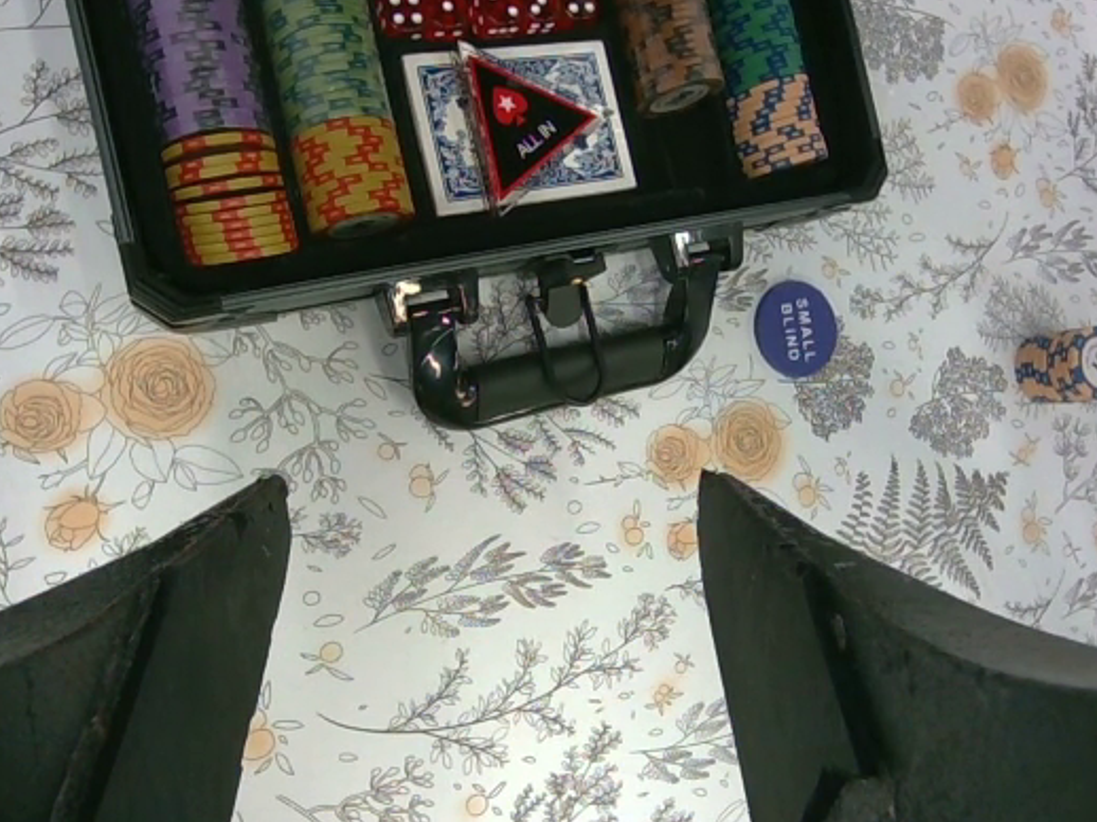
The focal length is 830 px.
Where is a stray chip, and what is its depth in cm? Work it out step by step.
Position in the image: (1068, 365)
Edges: (1065, 330), (1073, 402)
Size in pixels = √((1073 − 1065)² + (402 − 330)²) = 72 px
Physical size ≈ 3.9 cm
Distance = focal length × physical size / size in pixels = 830 × 3.9 / 72 = 45.0 cm
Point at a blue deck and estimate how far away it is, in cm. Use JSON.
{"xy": [602, 159], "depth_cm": 34.8}
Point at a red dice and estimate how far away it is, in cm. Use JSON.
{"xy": [486, 11], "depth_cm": 33.6}
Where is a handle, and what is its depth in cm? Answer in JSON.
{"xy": [515, 386], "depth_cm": 33.4}
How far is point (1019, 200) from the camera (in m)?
0.471
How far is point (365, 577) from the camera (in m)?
0.330
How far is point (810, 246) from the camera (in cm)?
41.7
